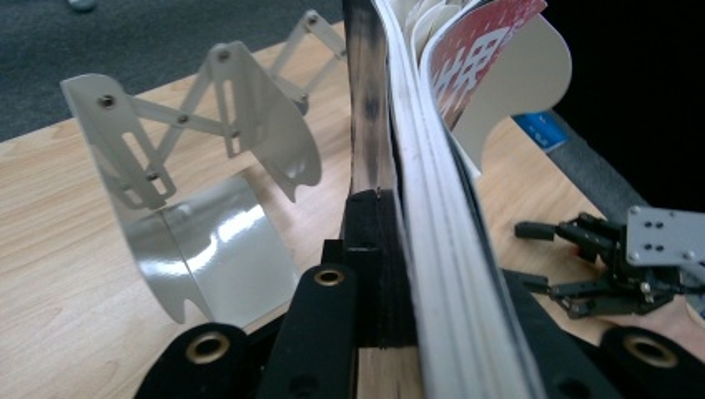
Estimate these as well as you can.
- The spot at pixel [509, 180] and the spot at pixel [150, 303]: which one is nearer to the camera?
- the spot at pixel [150, 303]
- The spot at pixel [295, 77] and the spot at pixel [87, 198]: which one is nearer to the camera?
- the spot at pixel [87, 198]
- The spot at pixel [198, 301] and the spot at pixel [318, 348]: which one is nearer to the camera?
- the spot at pixel [318, 348]
